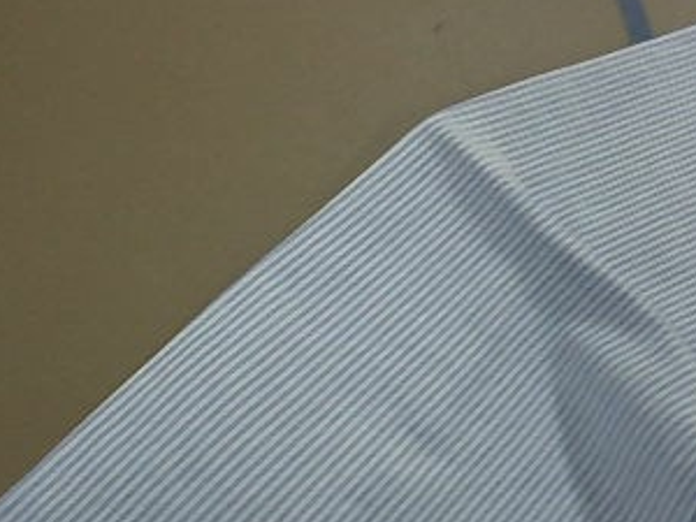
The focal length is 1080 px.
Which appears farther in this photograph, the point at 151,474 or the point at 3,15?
the point at 3,15

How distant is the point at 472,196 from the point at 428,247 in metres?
0.025

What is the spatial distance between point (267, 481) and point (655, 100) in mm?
202

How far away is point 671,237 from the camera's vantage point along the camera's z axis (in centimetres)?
34.3

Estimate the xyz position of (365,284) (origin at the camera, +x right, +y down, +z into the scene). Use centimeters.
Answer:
(0.5, 0.6, 29.5)

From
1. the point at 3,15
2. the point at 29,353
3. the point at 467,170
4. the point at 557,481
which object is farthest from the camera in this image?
the point at 467,170

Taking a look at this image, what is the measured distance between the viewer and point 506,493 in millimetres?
278

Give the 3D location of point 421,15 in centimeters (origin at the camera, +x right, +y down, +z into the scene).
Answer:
(2.4, -8.1, 36.1)

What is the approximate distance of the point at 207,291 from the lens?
0.280 meters

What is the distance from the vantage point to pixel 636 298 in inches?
12.82

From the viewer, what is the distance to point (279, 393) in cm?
27.0

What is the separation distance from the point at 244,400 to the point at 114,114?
9.2cm

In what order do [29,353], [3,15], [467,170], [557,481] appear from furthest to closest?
[467,170]
[3,15]
[557,481]
[29,353]

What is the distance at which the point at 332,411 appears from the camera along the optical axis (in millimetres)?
272

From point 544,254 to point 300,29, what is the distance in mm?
103

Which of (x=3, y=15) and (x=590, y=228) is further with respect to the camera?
(x=590, y=228)

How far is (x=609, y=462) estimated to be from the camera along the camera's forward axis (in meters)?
0.293

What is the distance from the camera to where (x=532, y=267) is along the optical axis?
1.043 ft

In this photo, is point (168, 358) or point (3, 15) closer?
point (168, 358)

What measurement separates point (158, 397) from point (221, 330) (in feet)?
0.084

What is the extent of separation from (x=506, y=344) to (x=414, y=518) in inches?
2.40

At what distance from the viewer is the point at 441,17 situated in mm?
363

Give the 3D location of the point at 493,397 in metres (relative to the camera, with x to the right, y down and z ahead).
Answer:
(0.039, 0.037, 0.291)
